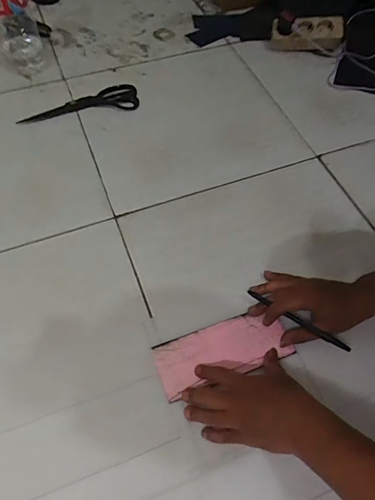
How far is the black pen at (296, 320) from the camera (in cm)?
52.0
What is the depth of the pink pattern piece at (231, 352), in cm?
52.1
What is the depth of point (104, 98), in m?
0.767
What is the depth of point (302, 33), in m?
0.878
